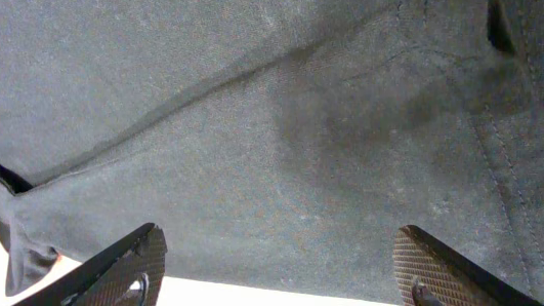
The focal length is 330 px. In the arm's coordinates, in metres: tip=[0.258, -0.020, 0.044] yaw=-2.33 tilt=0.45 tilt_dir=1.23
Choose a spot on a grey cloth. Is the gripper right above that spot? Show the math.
Grey cloth: pixel (280, 94)
Spot straight below the gripper: (332, 137)
Offset right in the image ≈ -0.022 m
Offset up in the image ≈ 0.015 m
Image right, in the arm's axes = (cos(yaw), sin(yaw)) = (cos(-2.33), sin(-2.33)) = (-0.688, -0.725)
Image up, in the arm's axes = (-sin(yaw), cos(yaw)) = (0.725, -0.688)
Move = offset right * image right + offset up * image up = -0.022 * (-0.688, -0.725) + 0.015 * (0.725, -0.688) = (0.026, 0.006) m
Target = tip + move = (0.258, -0.020) + (0.026, 0.006) = (0.284, -0.014) m
Distance to move = sqrt(0.026^2 + 0.006^2) = 0.027 m
Lined up (within 0.02 m)? 0.027 >= 0.02, so no
